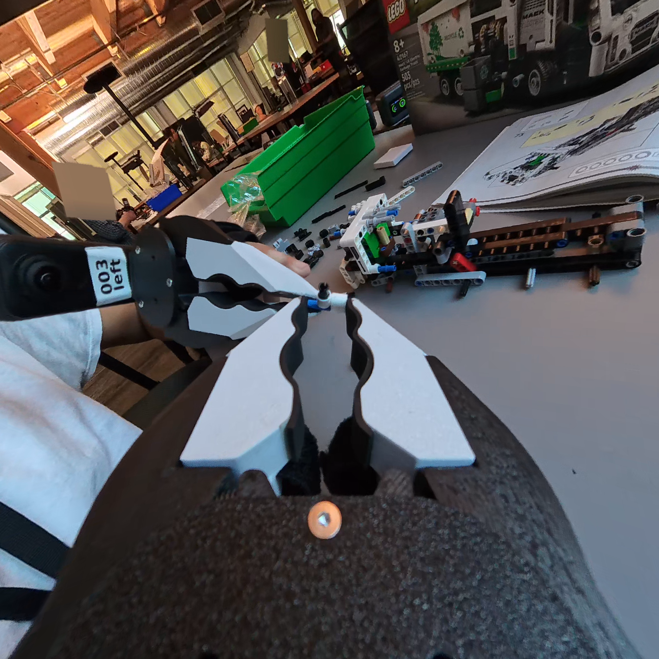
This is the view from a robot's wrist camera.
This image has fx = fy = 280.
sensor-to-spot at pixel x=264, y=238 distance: 54.9 cm
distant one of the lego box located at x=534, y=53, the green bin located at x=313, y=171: the green bin
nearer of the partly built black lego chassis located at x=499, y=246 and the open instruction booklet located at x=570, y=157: the partly built black lego chassis
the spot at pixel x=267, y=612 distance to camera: 4.0 cm
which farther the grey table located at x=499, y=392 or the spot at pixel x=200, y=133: the spot at pixel x=200, y=133
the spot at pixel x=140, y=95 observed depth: 478.5 cm
